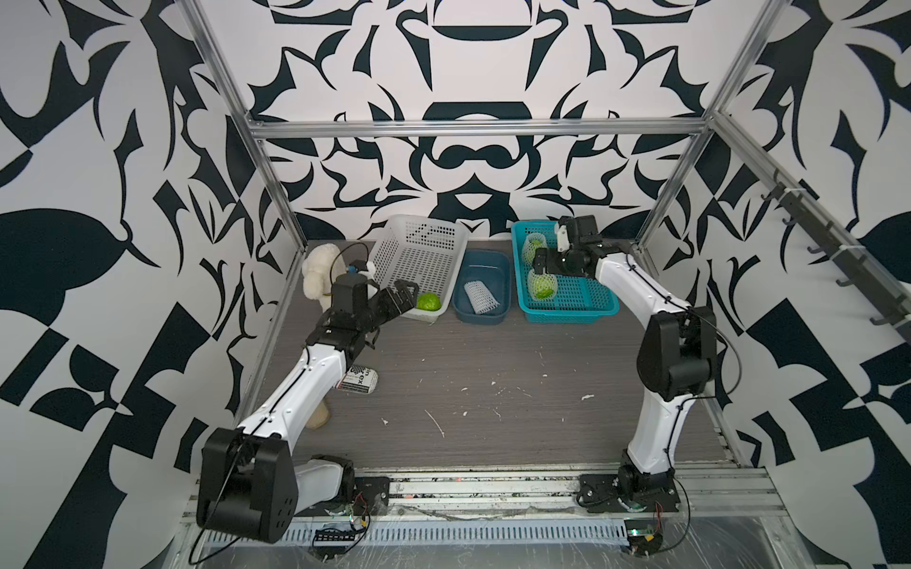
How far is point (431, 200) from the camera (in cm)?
114.1
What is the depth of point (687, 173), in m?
1.035
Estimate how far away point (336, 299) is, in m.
0.635
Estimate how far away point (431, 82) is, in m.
0.873
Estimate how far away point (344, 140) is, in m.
0.987
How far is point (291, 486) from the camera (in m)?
0.442
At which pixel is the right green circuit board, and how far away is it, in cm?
(643, 537), 71.5 cm
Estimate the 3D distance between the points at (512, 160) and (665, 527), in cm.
93.8
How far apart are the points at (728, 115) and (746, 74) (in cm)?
9.0
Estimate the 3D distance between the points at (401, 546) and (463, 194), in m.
0.907
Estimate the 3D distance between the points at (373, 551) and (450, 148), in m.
0.955
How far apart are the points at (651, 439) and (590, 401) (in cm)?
27.8
